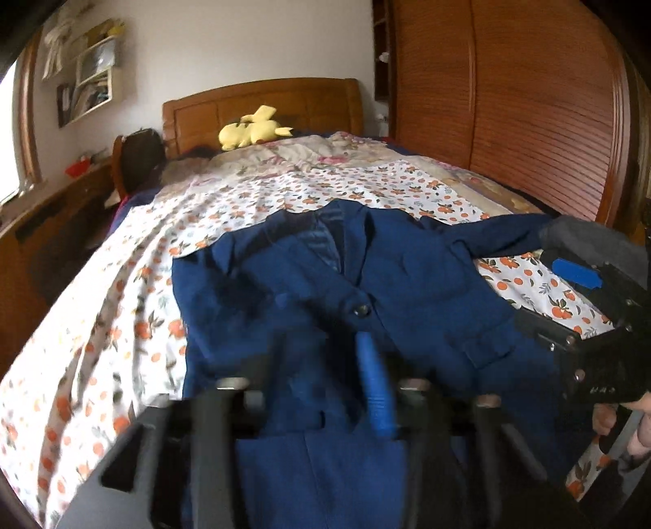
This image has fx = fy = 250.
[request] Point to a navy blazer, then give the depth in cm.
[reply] [407, 285], 37.8 cm
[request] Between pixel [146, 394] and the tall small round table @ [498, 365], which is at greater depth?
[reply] not found
